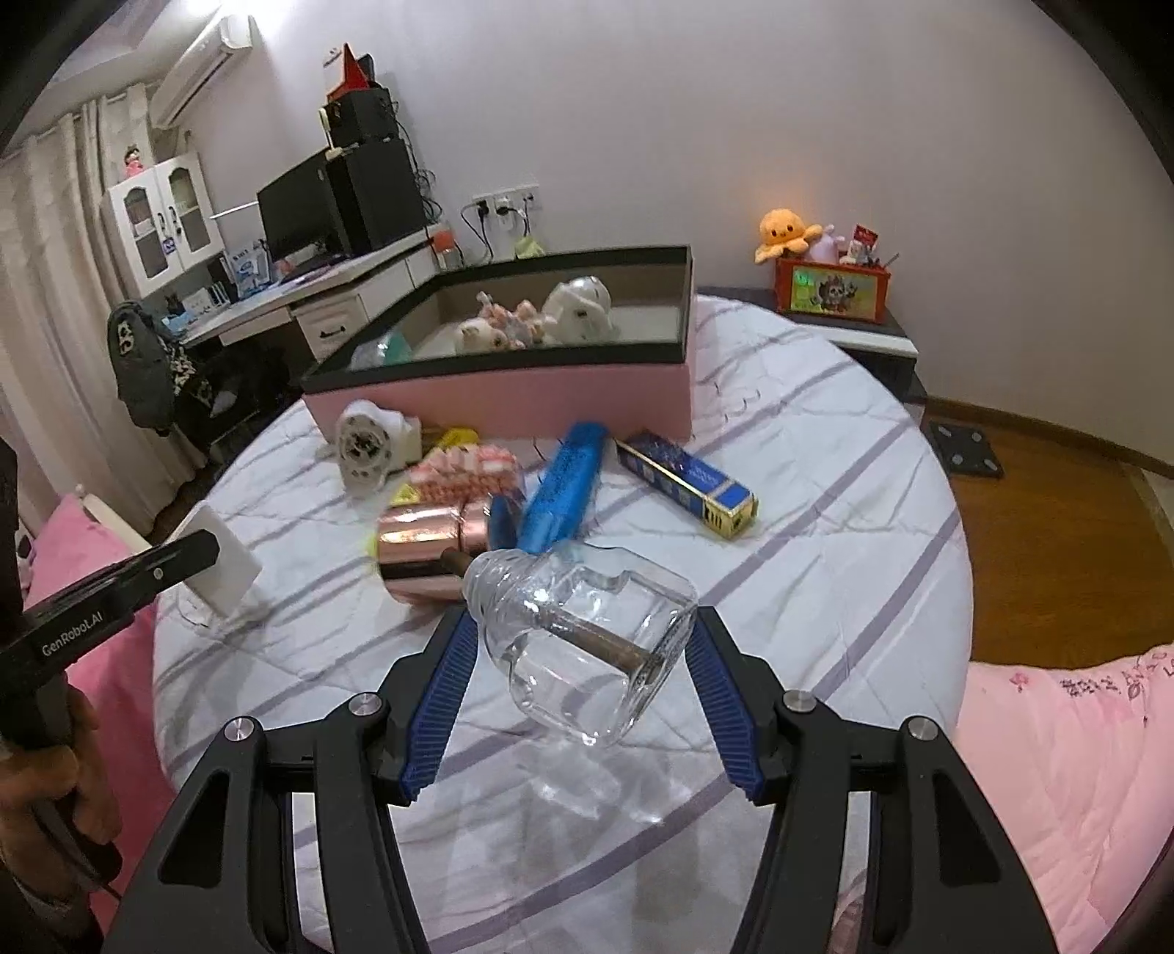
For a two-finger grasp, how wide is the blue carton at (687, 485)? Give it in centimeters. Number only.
2.4
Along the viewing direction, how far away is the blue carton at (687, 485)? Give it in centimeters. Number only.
20.0
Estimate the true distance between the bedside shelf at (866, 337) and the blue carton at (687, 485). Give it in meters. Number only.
1.069
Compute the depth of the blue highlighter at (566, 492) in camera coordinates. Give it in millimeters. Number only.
210
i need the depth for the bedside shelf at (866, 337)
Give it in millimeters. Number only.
919
